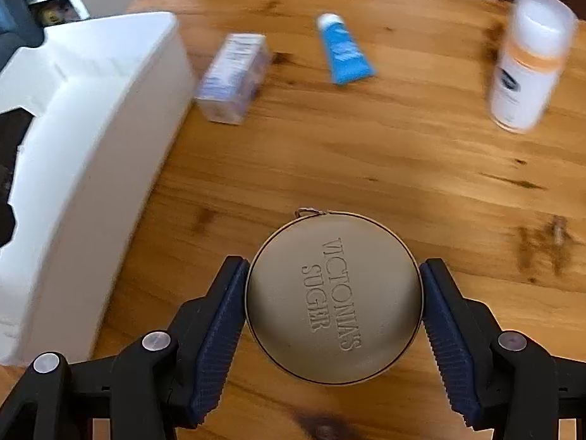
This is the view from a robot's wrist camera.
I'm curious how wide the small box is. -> about 50 mm
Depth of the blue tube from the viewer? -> about 348 mm
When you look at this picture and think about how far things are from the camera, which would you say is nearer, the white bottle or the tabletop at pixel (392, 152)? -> the white bottle
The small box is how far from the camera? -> about 319 mm
